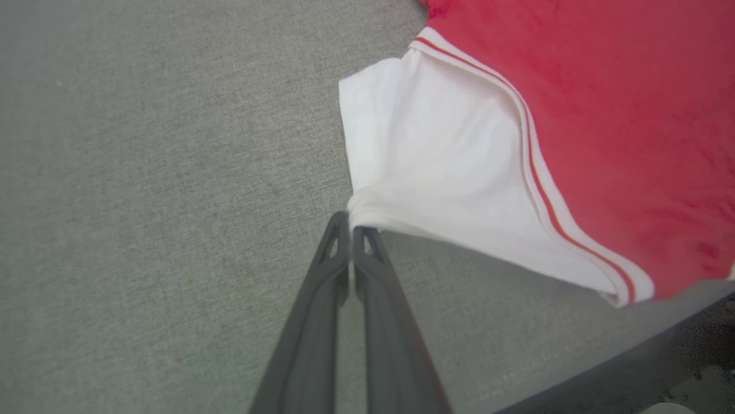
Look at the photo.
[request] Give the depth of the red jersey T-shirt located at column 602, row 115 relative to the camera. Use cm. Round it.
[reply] Roughly 15 cm from the viewpoint.
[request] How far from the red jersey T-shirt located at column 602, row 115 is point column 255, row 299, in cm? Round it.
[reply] Somewhere around 20 cm.
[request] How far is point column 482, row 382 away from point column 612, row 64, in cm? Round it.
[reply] ~19 cm
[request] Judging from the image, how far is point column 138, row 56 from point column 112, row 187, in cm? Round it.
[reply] 10 cm or so.
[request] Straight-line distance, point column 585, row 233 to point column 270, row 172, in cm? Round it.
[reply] approx 15 cm
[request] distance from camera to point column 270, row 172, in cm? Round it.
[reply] It's roughly 15 cm from the lens.
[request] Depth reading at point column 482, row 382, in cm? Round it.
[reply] The camera is 12 cm from point column 482, row 382.
